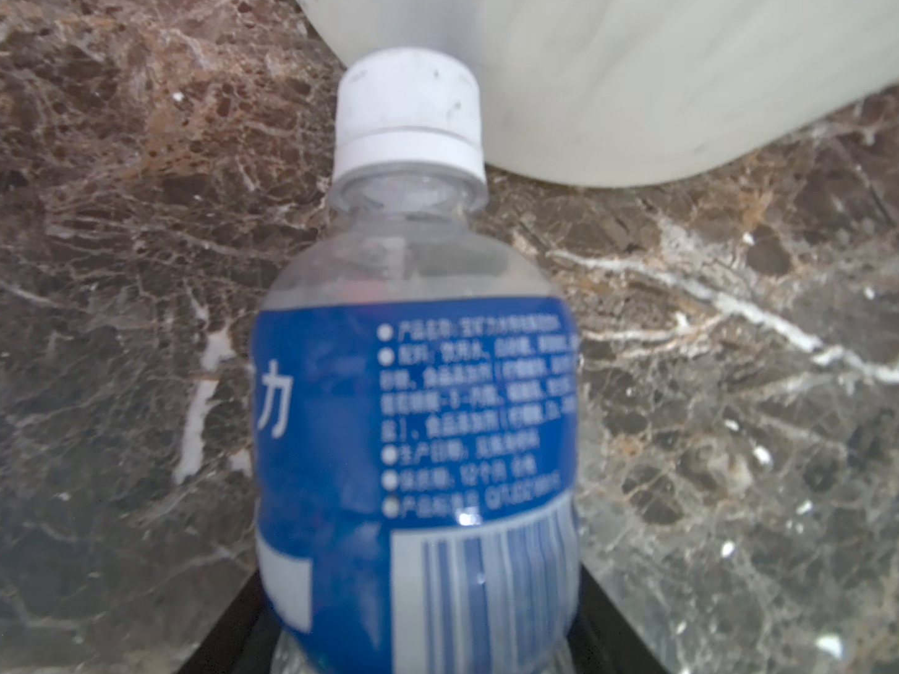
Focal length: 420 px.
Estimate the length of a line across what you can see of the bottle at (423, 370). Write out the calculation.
Actual size: about 4.9 cm
Opposite edges: (255, 372), (575, 370)
Size in the image = sqrt((575 - 255)^2 + (372 - 370)^2) = 320 px
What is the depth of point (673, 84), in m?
0.078
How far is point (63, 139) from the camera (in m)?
0.118
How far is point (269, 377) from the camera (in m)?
0.060
